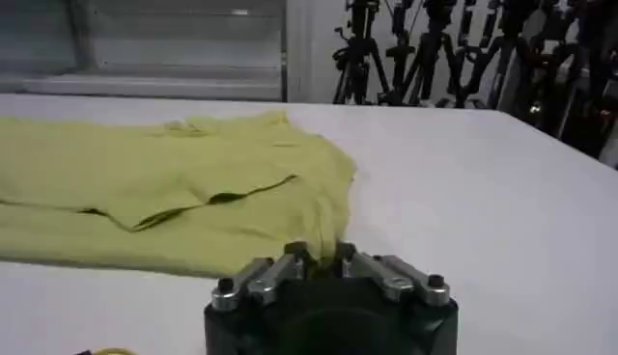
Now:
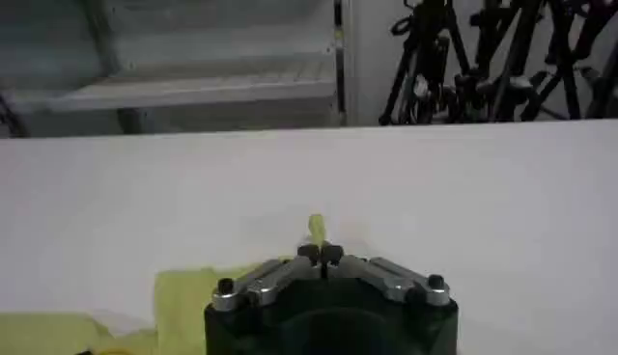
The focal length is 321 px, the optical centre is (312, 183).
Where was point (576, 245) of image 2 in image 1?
[374, 149]
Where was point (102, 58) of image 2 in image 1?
[78, 52]
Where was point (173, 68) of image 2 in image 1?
[145, 67]
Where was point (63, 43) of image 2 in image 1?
[43, 34]
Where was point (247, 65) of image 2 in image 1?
[212, 71]
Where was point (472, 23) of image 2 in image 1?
[387, 55]
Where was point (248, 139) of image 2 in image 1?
[207, 105]
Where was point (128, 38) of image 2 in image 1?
[106, 38]
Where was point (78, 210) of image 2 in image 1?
[87, 129]
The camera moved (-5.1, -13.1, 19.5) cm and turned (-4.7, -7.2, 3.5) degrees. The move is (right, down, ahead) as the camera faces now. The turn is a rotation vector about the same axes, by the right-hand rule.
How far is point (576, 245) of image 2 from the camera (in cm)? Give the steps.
In image 1: (374, 149)
Lens distortion: small
Without the rotation = (374, 149) rotated by (4.7, 7.2, -3.5) degrees = (415, 115)
Shift in x = 415 - 576 = -161 px
Pixels from centre = 415 - 312 = 103 px
Depth = (focal length * move right - pixels from centre * move ahead) / shift = (321 * (-5.1) - 103 * 19.5) / (-161) = (-1637.1 - 2008.5) / (-161) = -3645.6 / (-161) = 22.6 cm
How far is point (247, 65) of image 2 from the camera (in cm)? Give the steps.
In image 1: (212, 71)
Lens distortion: small
Without the rotation = (212, 71) rotated by (4.7, 7.2, -3.5) degrees = (245, 50)
Shift in y = 50 - 65 = -15 px
Pixels from centre = 50 - 183 = -133 px
Depth = (focal length * move down - pixels from centre * move ahead) / shift = (321 * (-13.1) - (-133) * 19.5) / (-15) = (-4205.1 - (-2593.5)) / (-15) = -1611.6 / (-15) = 107.4 cm
